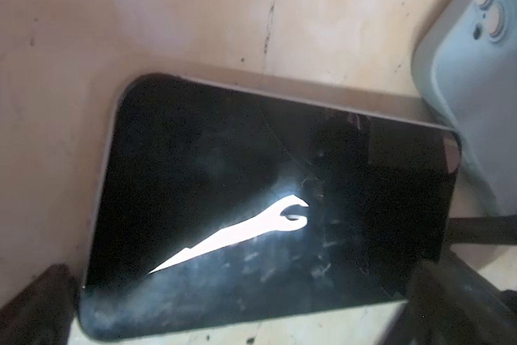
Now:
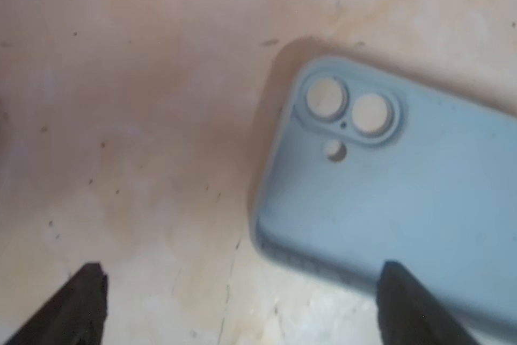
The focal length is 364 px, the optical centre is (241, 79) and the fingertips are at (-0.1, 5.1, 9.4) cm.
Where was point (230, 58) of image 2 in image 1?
out of view
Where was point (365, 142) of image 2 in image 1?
[487, 36]
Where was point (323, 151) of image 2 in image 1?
[472, 26]
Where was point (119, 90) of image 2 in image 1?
out of view
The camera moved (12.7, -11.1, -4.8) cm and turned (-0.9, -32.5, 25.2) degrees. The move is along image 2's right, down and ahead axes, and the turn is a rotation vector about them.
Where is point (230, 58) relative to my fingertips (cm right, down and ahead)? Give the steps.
Same point in image 1: out of view, so can't triangulate
Estimated depth ≈ 13.8 cm
Right of the camera = (x − centre x) × depth / focal length = (230 − 241) × 13.8 / 364 = -0.4 cm
Down from the camera = (y − centre y) × depth / focal length = (58 − 79) × 13.8 / 364 = -0.8 cm
Offset = (right, down, depth) − fingertips = (-0.4, -0.8, 13.8) − (-0.1, 5.1, 9.4) = (-0.3, -5.9, 4.4) cm
If I closed now, would that point be between the fingertips? no
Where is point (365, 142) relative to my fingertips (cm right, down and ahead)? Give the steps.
Same point in image 1: (487, 36)
Lens distortion: small
With the camera's turn undone = (487, 36) rotated by (0.9, 32.5, -25.2) degrees = (946, -289)
Parallax in x = 946 − 365 = 581 px
Pixels from centre = 946 − 241 = 705 px
Depth = (focal length × move right − pixels from centre × move ahead) / parallax = (364 × 12.7 − 705 × (-4.8)) / 581 = (4622.8 − (-3384)) / 581 = 8006.8 / 581 = 13.8 cm
Right of the camera ≈ 4.7 cm
Down from the camera ≈ 2.2 cm
Offset = (right, down, depth) − fingertips = (4.7, 2.2, 13.8) − (-0.1, 5.1, 9.4) = (4.8, -2.9, 4.4) cm
If I closed now, would that point be between the fingertips? no
